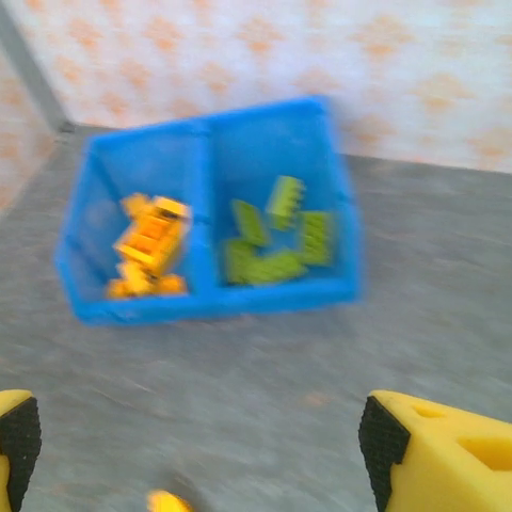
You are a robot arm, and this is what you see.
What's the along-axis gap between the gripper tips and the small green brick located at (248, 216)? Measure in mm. ~427 millimeters
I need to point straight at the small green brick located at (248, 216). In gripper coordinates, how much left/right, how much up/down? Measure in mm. 62 millimeters right, 117 millimeters down
